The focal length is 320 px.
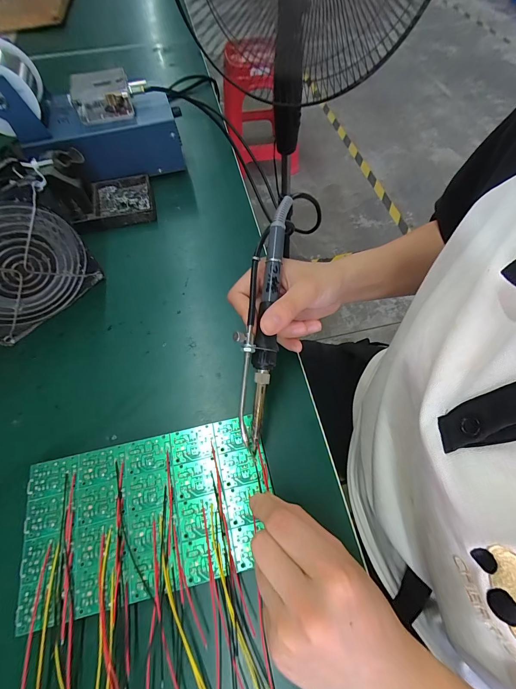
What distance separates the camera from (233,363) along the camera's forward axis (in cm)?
30.1

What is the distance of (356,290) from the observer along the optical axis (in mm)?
316

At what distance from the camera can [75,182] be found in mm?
359

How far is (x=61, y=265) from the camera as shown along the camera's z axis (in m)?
0.308

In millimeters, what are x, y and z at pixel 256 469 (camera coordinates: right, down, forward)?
(-1, 95, 243)

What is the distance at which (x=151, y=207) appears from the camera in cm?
39.7

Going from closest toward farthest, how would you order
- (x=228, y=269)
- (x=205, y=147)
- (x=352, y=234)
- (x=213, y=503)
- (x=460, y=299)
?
(x=460, y=299) → (x=213, y=503) → (x=228, y=269) → (x=205, y=147) → (x=352, y=234)

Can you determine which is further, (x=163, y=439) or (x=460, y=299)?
(x=163, y=439)

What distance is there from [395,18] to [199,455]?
77.4 cm

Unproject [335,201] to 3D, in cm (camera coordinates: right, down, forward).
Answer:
(41.4, -76.1, 170.0)

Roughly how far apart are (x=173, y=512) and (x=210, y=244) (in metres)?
0.290

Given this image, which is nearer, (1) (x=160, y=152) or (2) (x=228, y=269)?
(2) (x=228, y=269)

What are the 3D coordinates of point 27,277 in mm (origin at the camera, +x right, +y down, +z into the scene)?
(-208, -61, 288)

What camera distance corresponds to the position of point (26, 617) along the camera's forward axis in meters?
0.200

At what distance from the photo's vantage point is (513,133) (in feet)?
0.712

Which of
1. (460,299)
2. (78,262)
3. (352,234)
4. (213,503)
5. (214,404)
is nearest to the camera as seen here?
(460,299)

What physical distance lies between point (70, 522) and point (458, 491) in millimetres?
253

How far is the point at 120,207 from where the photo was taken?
408mm

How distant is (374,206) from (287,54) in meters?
1.172

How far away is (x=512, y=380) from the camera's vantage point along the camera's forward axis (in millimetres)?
167

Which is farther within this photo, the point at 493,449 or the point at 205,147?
the point at 205,147

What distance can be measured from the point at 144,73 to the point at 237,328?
2.388ft

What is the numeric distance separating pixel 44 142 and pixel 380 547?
59.3cm
